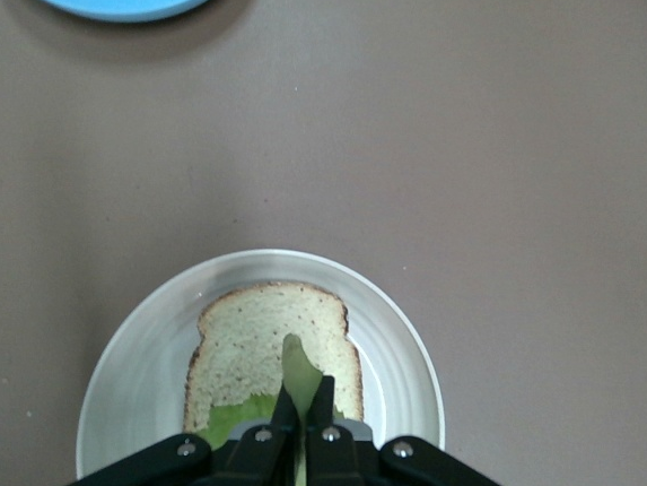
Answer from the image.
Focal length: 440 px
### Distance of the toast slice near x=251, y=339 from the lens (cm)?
25.9cm

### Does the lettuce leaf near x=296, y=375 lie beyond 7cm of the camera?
yes

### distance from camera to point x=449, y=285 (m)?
0.297m

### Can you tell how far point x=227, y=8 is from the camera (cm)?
34.5cm

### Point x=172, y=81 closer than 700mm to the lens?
yes

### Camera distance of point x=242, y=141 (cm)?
31.4cm

